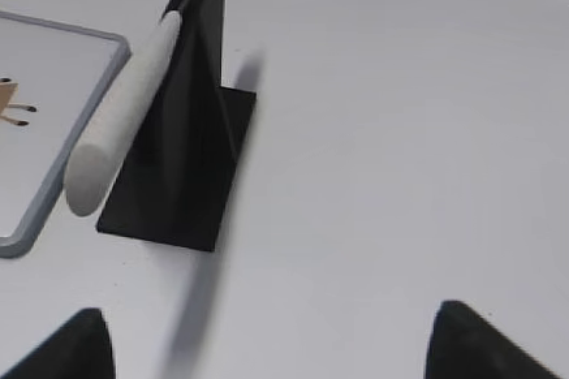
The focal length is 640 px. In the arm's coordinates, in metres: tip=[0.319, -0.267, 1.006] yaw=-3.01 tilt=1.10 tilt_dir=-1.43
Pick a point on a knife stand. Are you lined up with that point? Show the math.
Knife stand: pixel (181, 129)
Going straight down, the gripper lands: below the picture
Gap right in the picture ≈ -0.052 m
Gap up in the picture ≈ 0.228 m
Picture right, in the arm's axes = (cos(yaw), sin(yaw)) = (cos(-3.01), sin(-3.01)) = (-0.991, -0.131)
Picture up, in the arm's axes = (-sin(yaw), cos(yaw)) = (0.131, -0.991)
Move = gap right × picture right + gap up × picture up = -0.052 × (-0.991, -0.131) + 0.228 × (0.131, -0.991) = (0.081, -0.219) m
Target = tip + move = (0.319, -0.267) + (0.081, -0.219) = (0.400, -0.486) m
Distance to move = √(0.081² + (-0.219)²) = 0.233 m
Lined up (within 0.02 m)? 0.233 ≥ 0.02, so no
